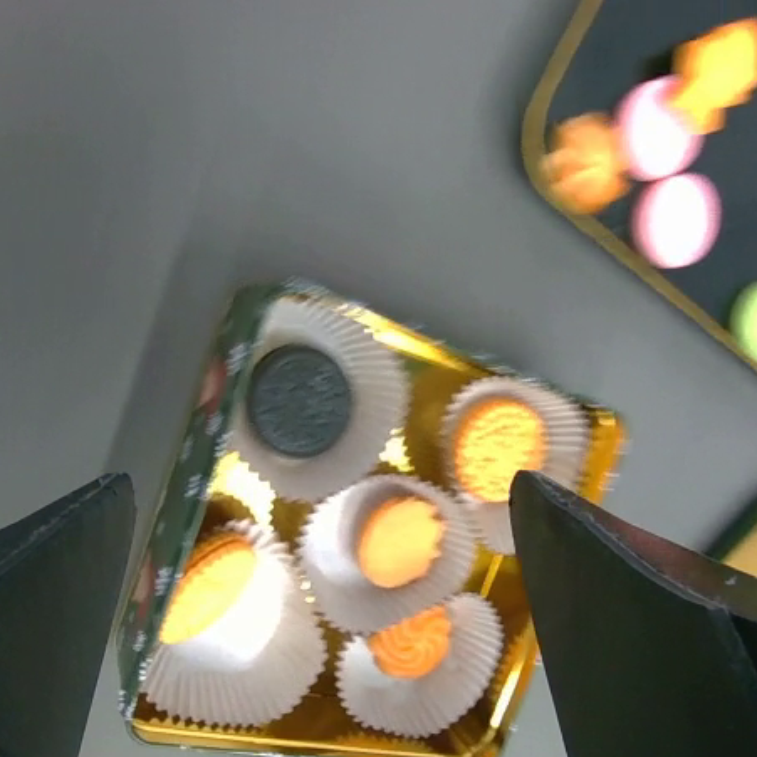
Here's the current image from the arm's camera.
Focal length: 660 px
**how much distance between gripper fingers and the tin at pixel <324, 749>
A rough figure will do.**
7 in

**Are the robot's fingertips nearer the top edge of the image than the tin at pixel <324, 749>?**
yes

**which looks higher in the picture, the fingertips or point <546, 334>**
point <546, 334>

